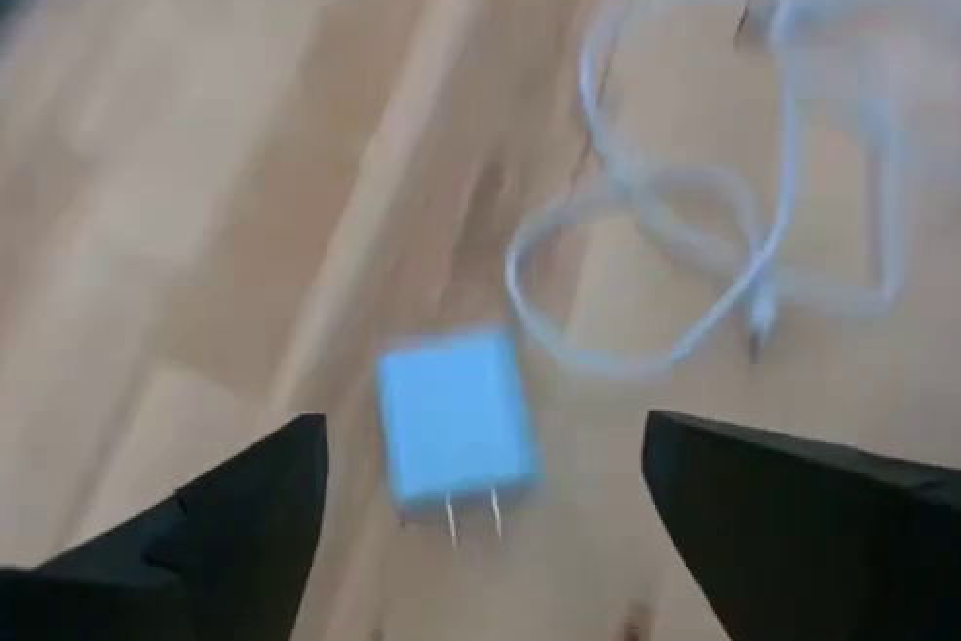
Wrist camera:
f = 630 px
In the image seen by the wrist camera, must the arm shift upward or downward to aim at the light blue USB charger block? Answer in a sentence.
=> In my own camera frame, to point at the light blue USB charger block I have to go down.
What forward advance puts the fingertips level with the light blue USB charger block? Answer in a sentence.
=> Projected onto the approach axis, the distance from the fingertips to the light blue USB charger block comes to 6.7cm.
